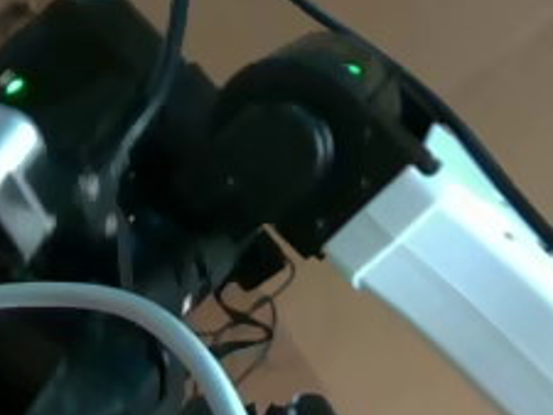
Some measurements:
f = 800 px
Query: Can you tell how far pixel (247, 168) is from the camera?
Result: I'd say 26.8 centimeters.
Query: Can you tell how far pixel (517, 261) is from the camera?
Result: I'd say 28.1 centimeters.
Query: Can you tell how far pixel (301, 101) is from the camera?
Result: I'd say 26.8 centimeters.
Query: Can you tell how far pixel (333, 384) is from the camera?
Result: I'd say 101.4 centimeters.
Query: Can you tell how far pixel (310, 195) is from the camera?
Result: I'd say 27.9 centimeters.
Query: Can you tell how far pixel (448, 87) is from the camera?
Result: I'd say 88.2 centimeters.
